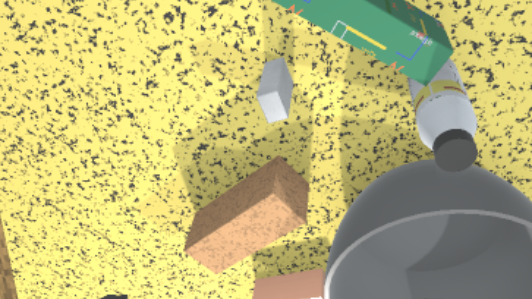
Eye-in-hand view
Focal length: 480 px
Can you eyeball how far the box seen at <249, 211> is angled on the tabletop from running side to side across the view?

about 44 deg

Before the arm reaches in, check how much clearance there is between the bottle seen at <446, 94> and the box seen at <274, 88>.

about 106 millimetres

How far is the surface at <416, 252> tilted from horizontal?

about 0 deg

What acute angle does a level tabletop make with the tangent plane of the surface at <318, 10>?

about 0 deg

